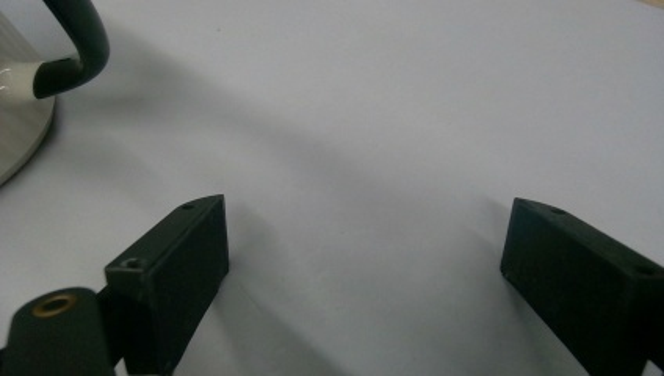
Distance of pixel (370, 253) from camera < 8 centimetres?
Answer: No.
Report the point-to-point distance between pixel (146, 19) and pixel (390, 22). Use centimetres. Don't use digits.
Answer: Eleven centimetres.
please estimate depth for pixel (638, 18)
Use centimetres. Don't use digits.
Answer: Sixteen centimetres.
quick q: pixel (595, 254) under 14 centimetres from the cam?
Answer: Yes.
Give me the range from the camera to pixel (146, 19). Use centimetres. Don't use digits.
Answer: Fifteen centimetres.
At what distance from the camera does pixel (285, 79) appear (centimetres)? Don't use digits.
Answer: Fourteen centimetres.
